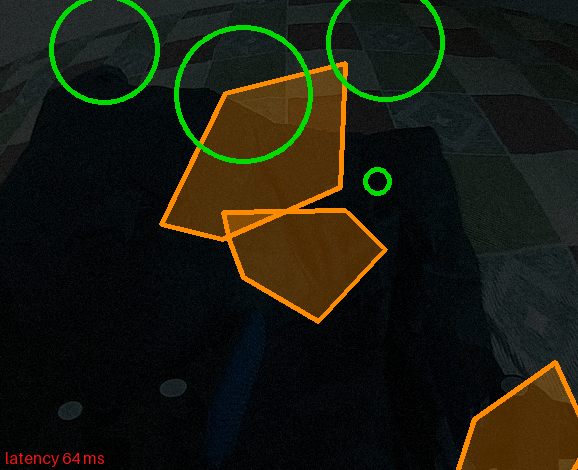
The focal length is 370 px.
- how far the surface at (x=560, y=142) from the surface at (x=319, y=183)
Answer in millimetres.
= 223
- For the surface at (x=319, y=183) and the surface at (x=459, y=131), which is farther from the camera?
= surface at (x=459, y=131)
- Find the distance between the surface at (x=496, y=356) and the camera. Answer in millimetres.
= 150
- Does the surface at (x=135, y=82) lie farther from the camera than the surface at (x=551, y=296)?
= Yes
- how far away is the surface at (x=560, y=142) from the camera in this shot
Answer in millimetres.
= 242
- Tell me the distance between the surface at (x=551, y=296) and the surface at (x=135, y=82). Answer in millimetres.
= 429
